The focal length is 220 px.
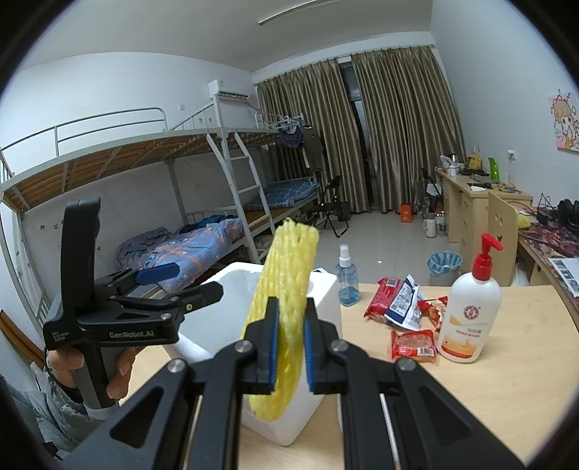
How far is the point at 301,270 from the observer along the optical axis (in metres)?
0.117

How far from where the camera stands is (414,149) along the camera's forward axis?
8.871 ft

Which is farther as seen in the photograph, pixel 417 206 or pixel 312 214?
pixel 312 214

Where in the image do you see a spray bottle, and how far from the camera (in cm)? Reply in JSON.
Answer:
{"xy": [347, 278], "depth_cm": 41.8}

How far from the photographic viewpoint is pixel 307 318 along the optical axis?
0.099 meters

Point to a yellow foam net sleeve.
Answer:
(290, 289)

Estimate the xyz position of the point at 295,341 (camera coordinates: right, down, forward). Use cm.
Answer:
(0.2, 4.6, 10.0)

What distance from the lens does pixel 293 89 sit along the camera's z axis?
3150mm

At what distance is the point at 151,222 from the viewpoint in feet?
6.897

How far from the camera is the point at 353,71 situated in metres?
2.673

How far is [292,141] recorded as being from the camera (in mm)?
2638

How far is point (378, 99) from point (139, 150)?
10.490ft

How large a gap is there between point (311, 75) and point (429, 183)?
2572 millimetres

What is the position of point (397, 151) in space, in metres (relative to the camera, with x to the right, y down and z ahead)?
(1.602, -1.416, 2.823)

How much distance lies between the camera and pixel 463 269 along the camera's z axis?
1390 mm

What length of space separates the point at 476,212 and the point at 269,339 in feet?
5.223

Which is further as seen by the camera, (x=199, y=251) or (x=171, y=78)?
(x=171, y=78)

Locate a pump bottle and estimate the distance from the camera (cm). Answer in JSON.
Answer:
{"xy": [470, 318], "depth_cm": 19.9}

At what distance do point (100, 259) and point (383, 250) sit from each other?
2.929 meters

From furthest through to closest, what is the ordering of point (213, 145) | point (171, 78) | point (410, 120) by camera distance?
point (410, 120)
point (171, 78)
point (213, 145)
